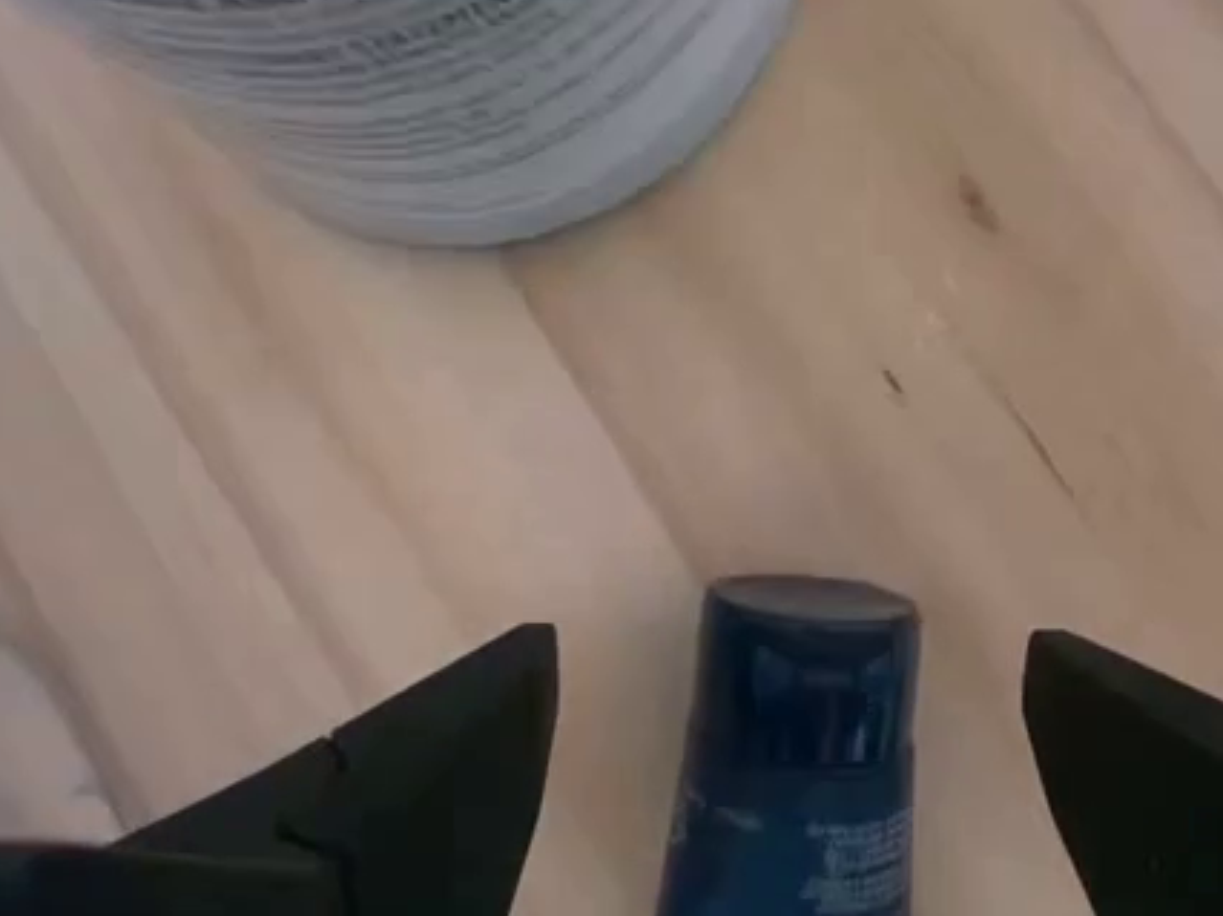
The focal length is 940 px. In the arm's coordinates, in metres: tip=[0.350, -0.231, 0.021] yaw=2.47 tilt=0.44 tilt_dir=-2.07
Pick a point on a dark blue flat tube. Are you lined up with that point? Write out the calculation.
Dark blue flat tube: pixel (788, 814)
Spot straight below the gripper: (811, 660)
Offset right in the image ≈ -0.003 m
Offset up in the image ≈ -0.019 m
Image right, in the arm's axes = (cos(yaw), sin(yaw)) = (cos(2.47), sin(2.47)) = (-0.783, 0.622)
Image up, in the arm's axes = (-sin(yaw), cos(yaw)) = (-0.622, -0.783)
Move = offset right × image right + offset up × image up = -0.003 × (-0.783, 0.622) + (-0.019) × (-0.622, -0.783) = (0.014, 0.013) m
Goal = tip + move = (0.350, -0.231) + (0.014, 0.013) = (0.364, -0.218) m
Distance to move = √(0.014² + 0.013²) = 0.019 m
Lined up (within 0.02 m)? 0.019 < 0.02, so yes
